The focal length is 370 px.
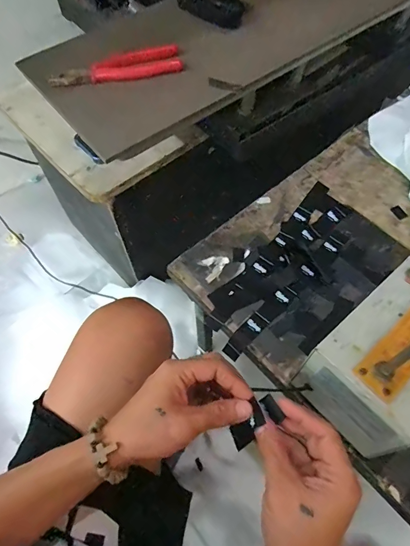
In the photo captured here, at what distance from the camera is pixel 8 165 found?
3.499 feet

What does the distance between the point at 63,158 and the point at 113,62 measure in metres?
0.20

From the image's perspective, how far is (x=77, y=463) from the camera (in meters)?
0.30

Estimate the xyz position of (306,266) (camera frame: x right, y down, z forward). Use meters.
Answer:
(0.154, -0.010, 0.557)

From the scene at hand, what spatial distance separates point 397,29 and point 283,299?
606 mm

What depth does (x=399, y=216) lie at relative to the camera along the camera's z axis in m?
0.61

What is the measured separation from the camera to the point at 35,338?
2.956 feet

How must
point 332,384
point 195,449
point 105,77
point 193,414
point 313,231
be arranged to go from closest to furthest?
point 193,414
point 332,384
point 105,77
point 313,231
point 195,449

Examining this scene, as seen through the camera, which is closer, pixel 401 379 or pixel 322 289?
pixel 401 379

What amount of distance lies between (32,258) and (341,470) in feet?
3.03

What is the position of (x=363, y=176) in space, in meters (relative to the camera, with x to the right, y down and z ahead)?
(0.280, -0.170, 0.650)

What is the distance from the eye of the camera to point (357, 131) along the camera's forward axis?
0.70m

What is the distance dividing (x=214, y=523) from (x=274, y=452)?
0.54 m

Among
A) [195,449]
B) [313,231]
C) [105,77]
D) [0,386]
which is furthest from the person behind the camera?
[0,386]

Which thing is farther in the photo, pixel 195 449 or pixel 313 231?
pixel 195 449

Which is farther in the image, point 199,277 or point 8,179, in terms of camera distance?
point 8,179

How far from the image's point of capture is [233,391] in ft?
1.10

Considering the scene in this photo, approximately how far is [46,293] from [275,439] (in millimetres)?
788

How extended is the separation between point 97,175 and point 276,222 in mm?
305

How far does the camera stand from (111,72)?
0.51 metres

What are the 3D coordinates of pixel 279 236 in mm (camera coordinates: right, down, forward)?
(118, -58, 585)

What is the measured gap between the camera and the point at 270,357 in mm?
485

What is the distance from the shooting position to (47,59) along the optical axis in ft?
1.83
